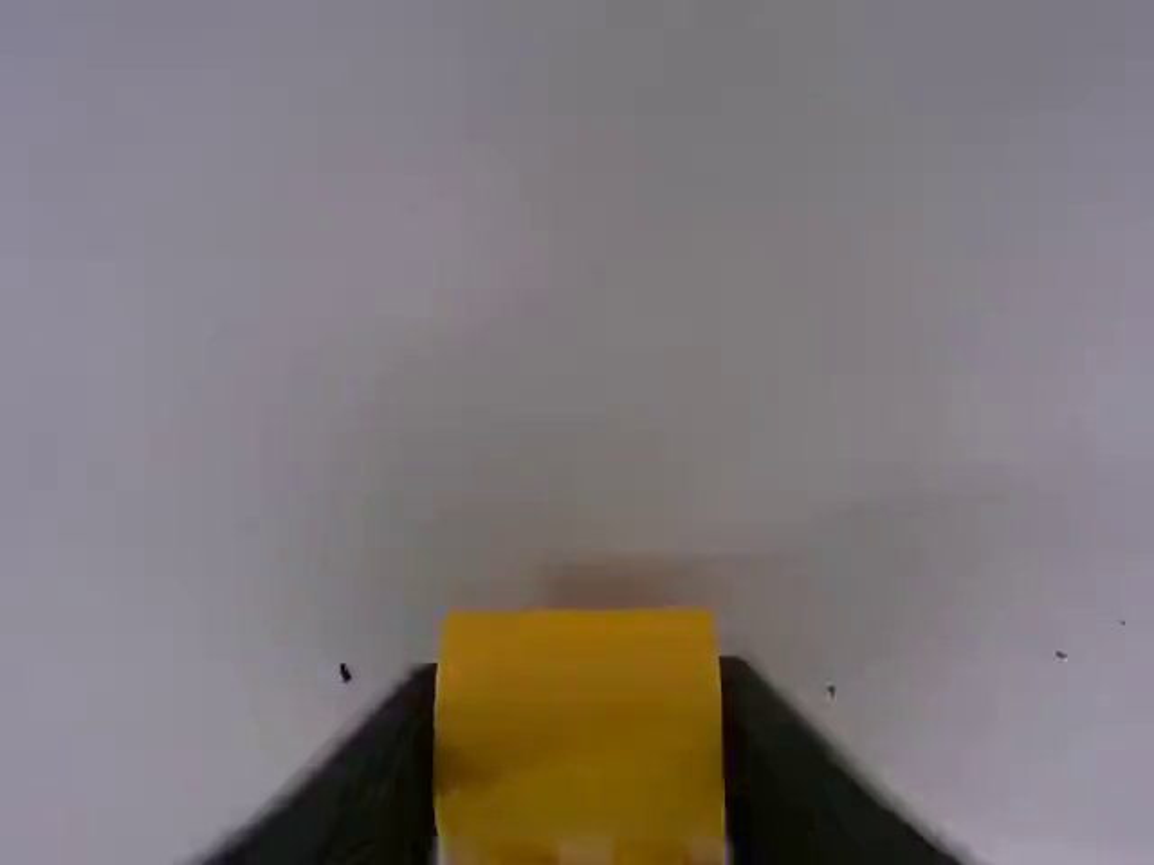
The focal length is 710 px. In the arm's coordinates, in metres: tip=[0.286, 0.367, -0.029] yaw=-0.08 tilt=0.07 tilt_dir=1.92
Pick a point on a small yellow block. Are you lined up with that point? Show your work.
Small yellow block: pixel (577, 741)
Spot straight below the gripper: (584, 700)
Error right in the picture ~ 0.000 m
Error up in the picture ~ 0.010 m, after correcting for the viewing angle (in raw pixels, the point is below the landing spot)
Picture right, in the arm's axes = (cos(yaw), sin(yaw)) = (cos(-0.08), sin(-0.08)) = (0.997, -0.080)
Picture up, in the arm's axes = (-sin(yaw), cos(yaw)) = (0.080, 0.997)
Move = error right * picture right + error up * picture up = 0.000 * (0.997, -0.080) + 0.010 * (0.080, 0.997) = (0.001, 0.010) m
New position = tip + move = (0.286, 0.367) + (0.001, 0.010) = (0.287, 0.377) m
Distance to move = sqrt(0.001**2 + 0.010**2) = 0.010 m
Lined up (within 0.02 m)? 0.010 < 0.02, so yes
